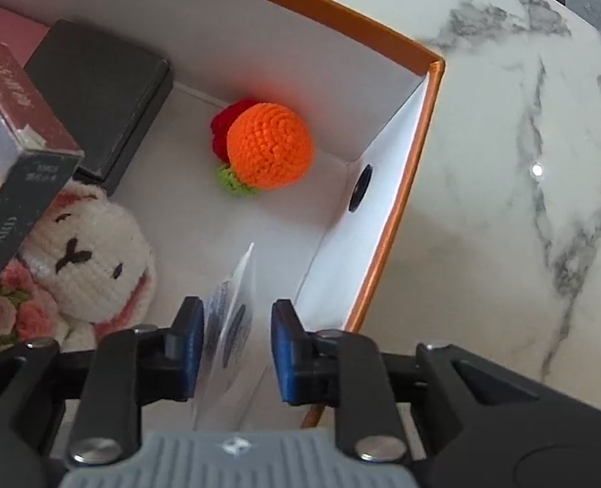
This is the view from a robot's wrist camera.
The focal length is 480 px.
Question: distance point (486, 209) and point (450, 281)
[A] 78mm [B] 53mm [C] 114mm
Answer: [B] 53mm

Question: Please identify which of point (275, 248) and point (336, 265) is nearest the camera.
[A] point (336, 265) [B] point (275, 248)
Answer: [A] point (336, 265)

Question: Compute the depth of point (173, 369) in camera coordinates.
[A] 95mm [B] 49mm [C] 187mm [D] 25mm
Answer: [A] 95mm

Question: Roughly how far is point (173, 369) from point (275, 248) in the actual scene?
[A] 331mm [B] 161mm
Answer: [B] 161mm

Question: Depth of point (325, 275) from the viewer?
[A] 210mm [B] 32mm [C] 112mm [D] 60mm
Answer: [A] 210mm

Question: How far back from the lens is point (450, 281)?
[A] 404mm [B] 275mm
Answer: [B] 275mm

Question: Compute the depth of point (486, 209) in camera coordinates.
[A] 629mm [B] 289mm [C] 133mm [D] 1369mm
Answer: [B] 289mm

Question: Range to point (425, 303)?
[A] 546mm [B] 133mm [C] 269mm [D] 1107mm
Answer: [C] 269mm

